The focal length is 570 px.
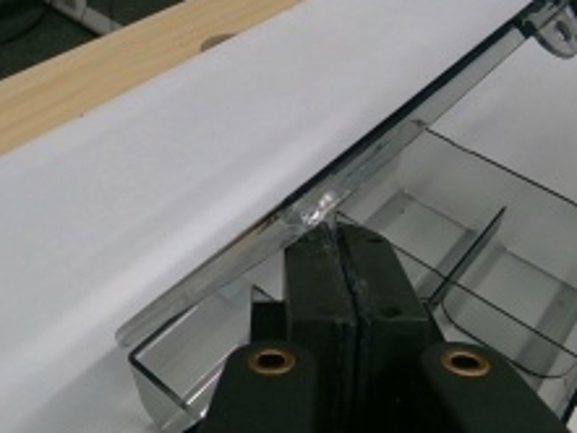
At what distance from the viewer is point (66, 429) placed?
0.213m

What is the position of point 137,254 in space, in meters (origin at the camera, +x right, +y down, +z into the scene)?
(-0.074, 0.019, 0.276)

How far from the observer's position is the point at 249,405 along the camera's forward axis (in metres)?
0.062

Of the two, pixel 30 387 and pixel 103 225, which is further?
pixel 103 225

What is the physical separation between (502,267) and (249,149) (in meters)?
0.154

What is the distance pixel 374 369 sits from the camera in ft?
0.253

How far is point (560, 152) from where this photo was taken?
1.169 feet

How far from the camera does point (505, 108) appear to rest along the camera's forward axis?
0.386 metres

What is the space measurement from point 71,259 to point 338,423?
0.727 feet

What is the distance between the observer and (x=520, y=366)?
0.790ft

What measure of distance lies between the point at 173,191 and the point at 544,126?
0.243m

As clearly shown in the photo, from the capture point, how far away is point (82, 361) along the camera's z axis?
0.768 ft

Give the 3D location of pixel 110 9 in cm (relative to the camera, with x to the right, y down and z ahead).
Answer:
(-59.0, -68.8, 189.2)

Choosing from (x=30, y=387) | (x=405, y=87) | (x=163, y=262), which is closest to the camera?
(x=30, y=387)

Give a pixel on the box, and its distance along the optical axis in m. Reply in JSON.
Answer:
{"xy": [539, 301], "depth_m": 0.270}

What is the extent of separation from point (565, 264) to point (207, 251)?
173mm

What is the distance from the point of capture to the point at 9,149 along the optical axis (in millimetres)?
355

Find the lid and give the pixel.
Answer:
[408, 136]
